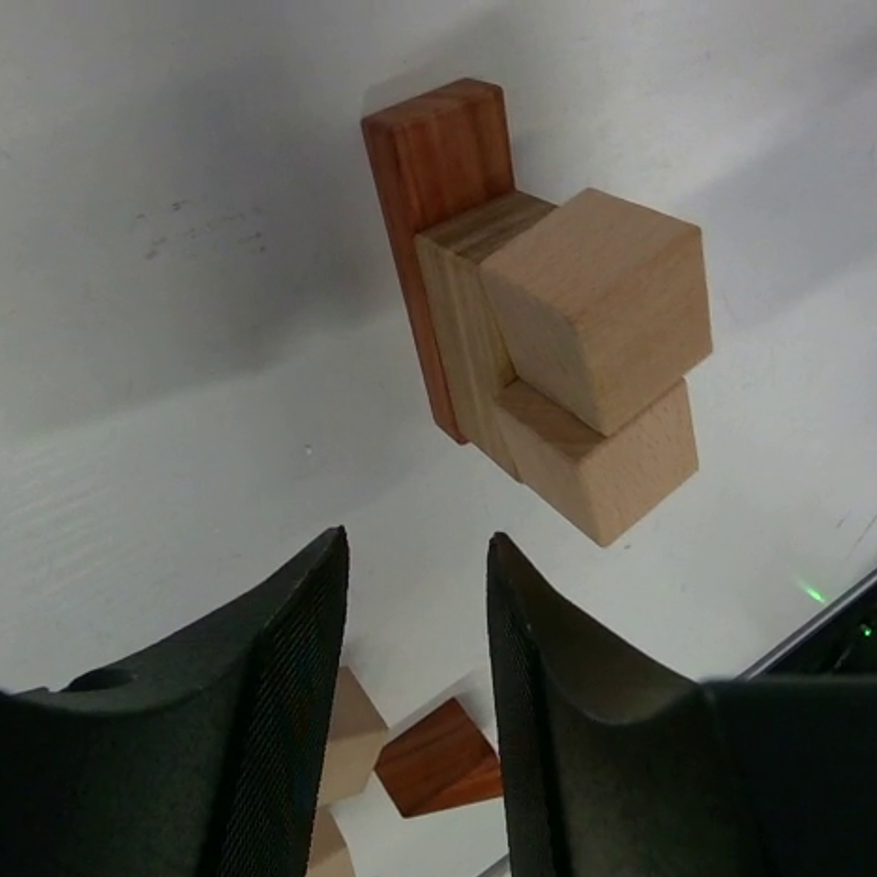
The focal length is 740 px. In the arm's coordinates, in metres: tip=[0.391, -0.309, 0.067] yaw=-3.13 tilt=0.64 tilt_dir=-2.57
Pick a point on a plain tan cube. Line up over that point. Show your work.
Plain tan cube: at (596, 291)
Going straight down, the gripper lands at: (301, 419)
Error right in the picture ≈ 0.029 m
Error up in the picture ≈ 0.052 m
Picture right, in the arm's axes = (cos(yaw), sin(yaw)) = (cos(-3.13), sin(-3.13)) = (-1.000, -0.012)
Picture up, in the arm's axes = (-sin(yaw), cos(yaw)) = (0.012, -1.000)
Move = error right * picture right + error up * picture up = 0.029 * (-1.000, -0.012) + 0.052 * (0.012, -1.000) = (-0.028, -0.052) m
Goal = tip + move = (0.391, -0.309) + (-0.028, -0.052) = (0.363, -0.361) m
Length of the move = sqrt((-0.028)^2 + (-0.052)^2) = 0.059 m
Lined up to begin with (within 0.02 m)? 0.059 >= 0.02, so no
